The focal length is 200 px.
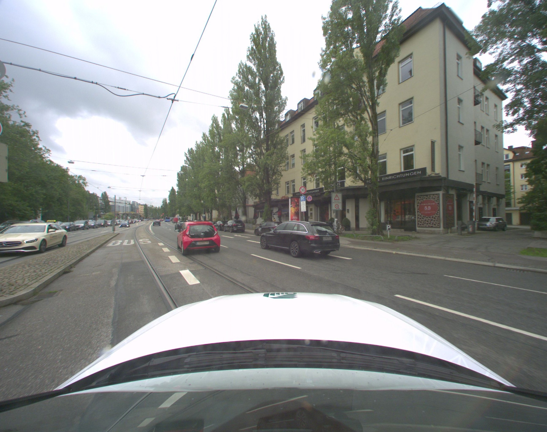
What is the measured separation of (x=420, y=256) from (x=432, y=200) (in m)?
11.3

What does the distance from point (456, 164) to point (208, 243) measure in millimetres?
21448

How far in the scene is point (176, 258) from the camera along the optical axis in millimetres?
7955

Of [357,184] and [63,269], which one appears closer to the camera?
[63,269]

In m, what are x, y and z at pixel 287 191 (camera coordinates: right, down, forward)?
(1.76, -4.14, 36.81)

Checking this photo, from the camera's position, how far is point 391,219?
20.9m

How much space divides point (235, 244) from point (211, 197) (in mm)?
32023

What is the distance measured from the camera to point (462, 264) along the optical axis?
726 cm

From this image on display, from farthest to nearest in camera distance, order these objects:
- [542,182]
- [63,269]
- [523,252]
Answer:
[542,182], [523,252], [63,269]

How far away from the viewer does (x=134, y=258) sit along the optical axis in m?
8.15

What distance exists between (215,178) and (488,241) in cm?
4672

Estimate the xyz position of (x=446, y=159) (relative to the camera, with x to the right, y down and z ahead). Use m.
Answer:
(13.97, -4.53, 16.91)

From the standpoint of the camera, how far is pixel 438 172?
16.8 metres

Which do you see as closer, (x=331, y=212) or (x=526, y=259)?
(x=526, y=259)

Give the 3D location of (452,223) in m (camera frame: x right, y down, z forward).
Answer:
(14.37, 0.73, 16.83)

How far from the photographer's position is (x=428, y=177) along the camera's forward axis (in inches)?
686

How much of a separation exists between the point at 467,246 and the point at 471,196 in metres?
12.4

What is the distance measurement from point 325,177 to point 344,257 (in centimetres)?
925

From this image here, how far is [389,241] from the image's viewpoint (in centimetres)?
1308

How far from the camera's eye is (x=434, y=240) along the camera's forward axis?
515 inches

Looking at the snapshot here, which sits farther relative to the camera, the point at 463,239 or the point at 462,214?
the point at 462,214

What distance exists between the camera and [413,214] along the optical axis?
20.9 metres

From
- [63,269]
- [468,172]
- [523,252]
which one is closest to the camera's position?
[63,269]
